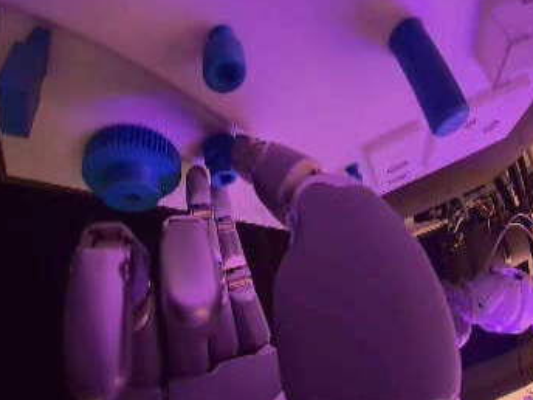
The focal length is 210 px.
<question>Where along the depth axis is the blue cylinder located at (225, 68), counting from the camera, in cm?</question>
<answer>5.3 cm</answer>
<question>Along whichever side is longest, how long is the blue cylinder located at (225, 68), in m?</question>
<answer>0.018 m</answer>
